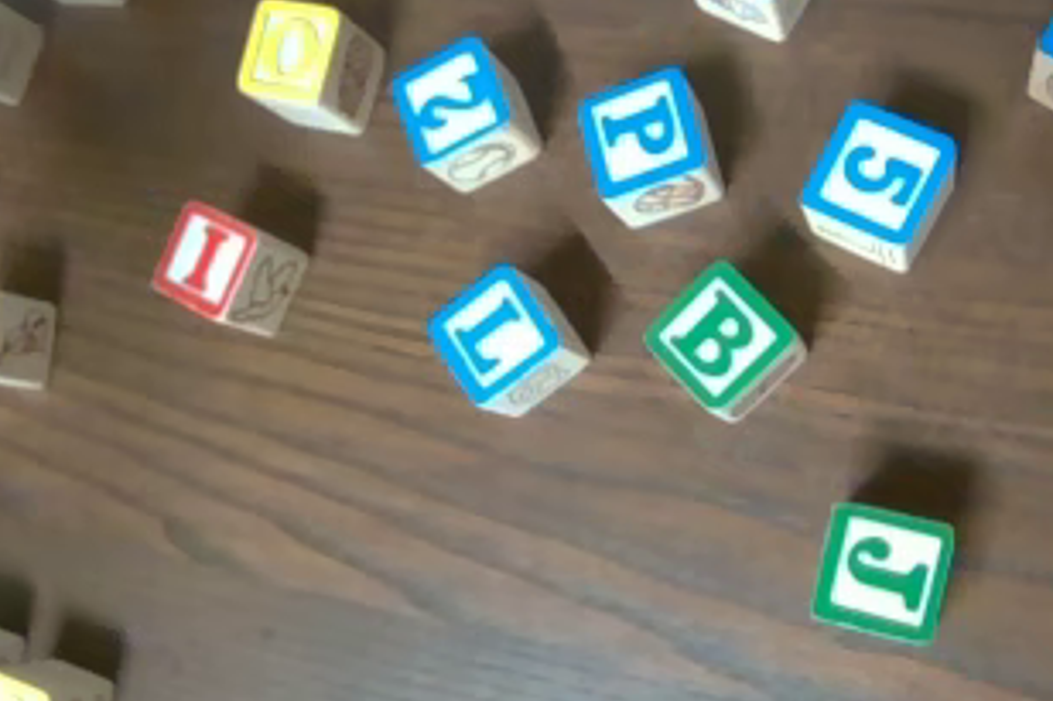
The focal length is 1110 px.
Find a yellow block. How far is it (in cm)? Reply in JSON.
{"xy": [292, 29], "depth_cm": 33.4}
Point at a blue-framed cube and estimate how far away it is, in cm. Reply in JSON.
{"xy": [883, 179], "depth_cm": 27.9}
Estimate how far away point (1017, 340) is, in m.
0.296
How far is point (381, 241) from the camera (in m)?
0.356
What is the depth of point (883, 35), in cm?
31.1
